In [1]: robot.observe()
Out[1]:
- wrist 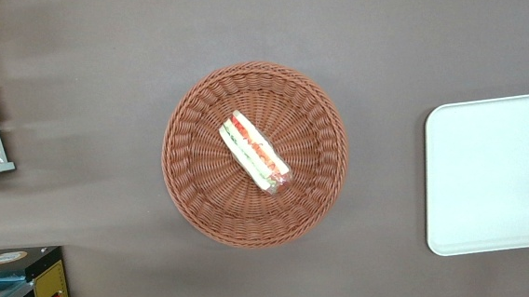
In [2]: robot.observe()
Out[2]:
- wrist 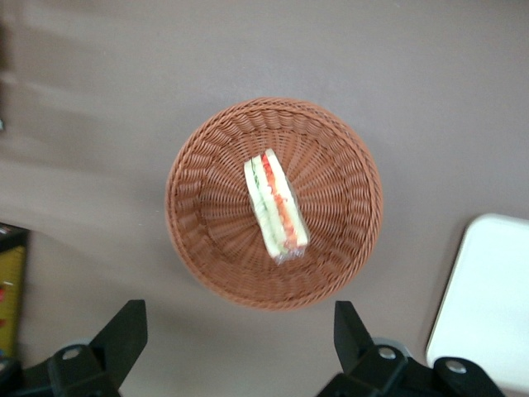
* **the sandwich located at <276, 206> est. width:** 5.2 cm.
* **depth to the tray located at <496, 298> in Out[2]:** 50.2 cm.
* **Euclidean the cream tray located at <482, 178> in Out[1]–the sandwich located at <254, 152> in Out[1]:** 41.5 cm.
